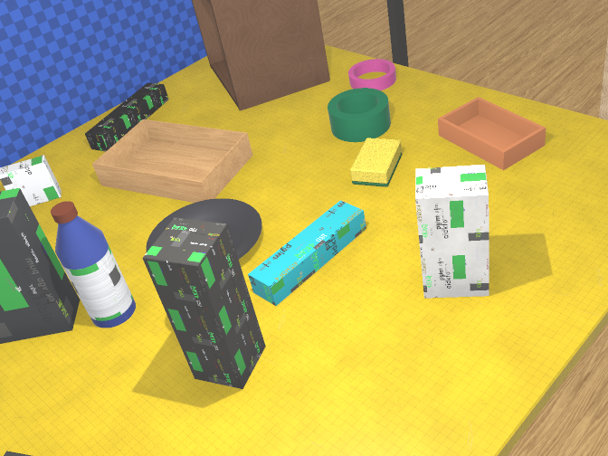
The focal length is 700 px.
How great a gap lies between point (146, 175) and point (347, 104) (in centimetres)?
39.3

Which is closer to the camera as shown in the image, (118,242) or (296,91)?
(118,242)

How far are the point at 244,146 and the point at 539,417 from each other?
107.0 cm

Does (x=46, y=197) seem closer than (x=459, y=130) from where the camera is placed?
No

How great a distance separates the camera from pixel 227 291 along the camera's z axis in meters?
0.802

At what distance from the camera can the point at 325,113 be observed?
1.352 metres

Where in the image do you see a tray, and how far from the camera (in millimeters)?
(492, 130), 1204 millimeters

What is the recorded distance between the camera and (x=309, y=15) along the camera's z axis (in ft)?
4.444

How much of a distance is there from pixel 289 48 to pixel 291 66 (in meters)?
0.039

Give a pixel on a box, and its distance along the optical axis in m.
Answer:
(127, 116), 1.403 m

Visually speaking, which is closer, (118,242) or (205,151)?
(118,242)

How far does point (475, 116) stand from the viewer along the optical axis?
1248 mm

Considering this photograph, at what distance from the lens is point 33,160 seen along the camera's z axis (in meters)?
1.242

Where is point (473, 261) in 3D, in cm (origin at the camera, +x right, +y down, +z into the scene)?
(21.6, 4.2, 87.7)

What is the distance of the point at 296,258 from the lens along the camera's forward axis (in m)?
0.981

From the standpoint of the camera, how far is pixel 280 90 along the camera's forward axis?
4.666 feet

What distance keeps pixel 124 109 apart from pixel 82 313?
540mm

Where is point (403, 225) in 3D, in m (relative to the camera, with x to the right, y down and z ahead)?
(0.152, -0.003, 1.054)

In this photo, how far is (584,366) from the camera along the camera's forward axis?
184.0 cm
